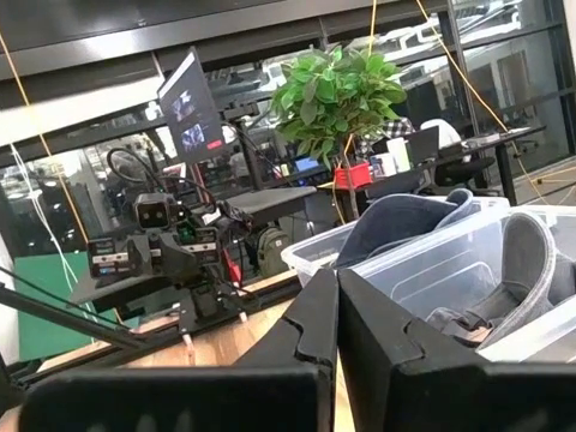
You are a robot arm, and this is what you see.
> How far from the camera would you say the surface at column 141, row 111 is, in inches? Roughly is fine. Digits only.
151
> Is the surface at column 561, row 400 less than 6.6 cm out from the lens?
Yep.
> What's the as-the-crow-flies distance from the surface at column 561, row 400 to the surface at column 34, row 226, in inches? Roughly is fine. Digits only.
173
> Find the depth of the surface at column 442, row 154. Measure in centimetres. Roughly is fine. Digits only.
340
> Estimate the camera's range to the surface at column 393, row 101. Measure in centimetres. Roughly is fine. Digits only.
67
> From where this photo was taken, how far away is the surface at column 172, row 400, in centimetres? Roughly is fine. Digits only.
4
